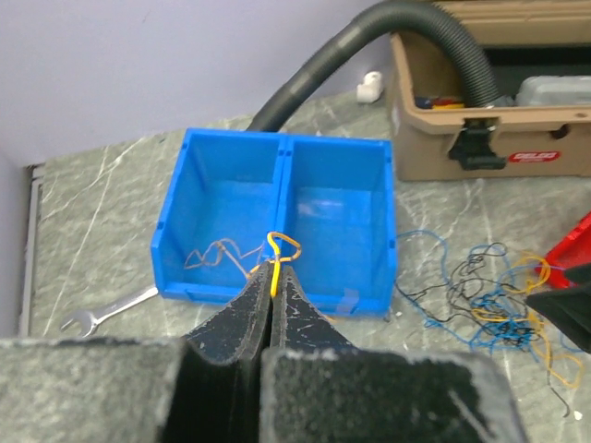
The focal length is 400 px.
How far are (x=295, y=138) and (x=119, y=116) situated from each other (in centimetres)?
34.4

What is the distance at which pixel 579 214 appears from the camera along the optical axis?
2.081 ft

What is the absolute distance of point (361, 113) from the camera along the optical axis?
0.764 m

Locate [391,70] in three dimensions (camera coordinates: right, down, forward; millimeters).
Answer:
(161, -252, 666)

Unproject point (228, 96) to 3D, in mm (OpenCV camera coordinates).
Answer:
(-123, -230, 733)

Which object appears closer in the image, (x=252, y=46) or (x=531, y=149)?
(x=531, y=149)

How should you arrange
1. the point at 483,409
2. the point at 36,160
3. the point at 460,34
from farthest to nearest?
the point at 36,160 → the point at 460,34 → the point at 483,409

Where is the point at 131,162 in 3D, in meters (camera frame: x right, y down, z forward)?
(-0.298, -0.106, 0.722)

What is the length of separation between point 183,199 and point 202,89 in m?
0.247

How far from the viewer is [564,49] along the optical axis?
659 millimetres

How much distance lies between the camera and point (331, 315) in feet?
1.794

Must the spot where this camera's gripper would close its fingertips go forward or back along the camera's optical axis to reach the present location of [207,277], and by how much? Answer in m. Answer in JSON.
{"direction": "forward", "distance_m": 0.444}

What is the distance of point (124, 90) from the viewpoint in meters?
0.671

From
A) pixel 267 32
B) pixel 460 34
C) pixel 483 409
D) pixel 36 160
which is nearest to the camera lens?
pixel 483 409

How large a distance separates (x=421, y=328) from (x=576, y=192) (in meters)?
0.367

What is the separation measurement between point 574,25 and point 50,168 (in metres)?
0.926

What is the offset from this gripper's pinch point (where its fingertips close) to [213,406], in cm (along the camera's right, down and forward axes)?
(-0.4, 0.5, -9.9)

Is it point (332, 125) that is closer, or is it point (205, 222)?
point (205, 222)

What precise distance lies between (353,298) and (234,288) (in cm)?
15.6

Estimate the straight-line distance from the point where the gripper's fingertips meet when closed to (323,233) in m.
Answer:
0.481

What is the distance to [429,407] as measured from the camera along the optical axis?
0.031 metres

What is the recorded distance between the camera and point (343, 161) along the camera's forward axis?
0.611m

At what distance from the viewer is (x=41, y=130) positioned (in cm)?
69.1

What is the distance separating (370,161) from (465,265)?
0.211 meters

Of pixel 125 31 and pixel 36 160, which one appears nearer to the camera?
pixel 125 31

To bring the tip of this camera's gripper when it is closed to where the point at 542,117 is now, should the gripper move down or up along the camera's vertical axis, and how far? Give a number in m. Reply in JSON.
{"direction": "up", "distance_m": 0.153}

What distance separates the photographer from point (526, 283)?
579mm
